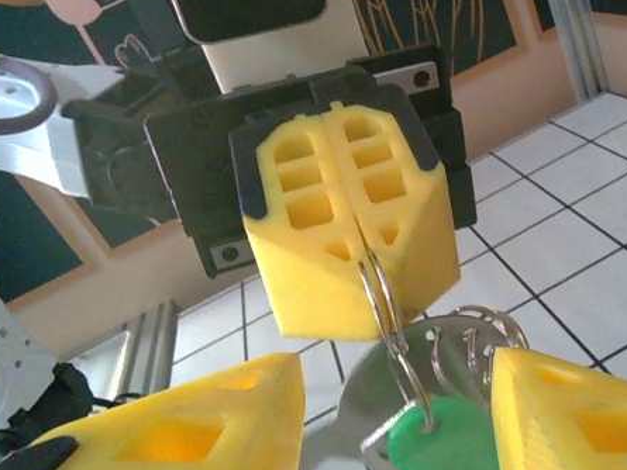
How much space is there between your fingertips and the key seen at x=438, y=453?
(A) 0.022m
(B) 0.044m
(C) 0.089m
B
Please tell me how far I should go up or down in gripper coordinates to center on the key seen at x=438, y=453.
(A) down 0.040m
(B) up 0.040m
A
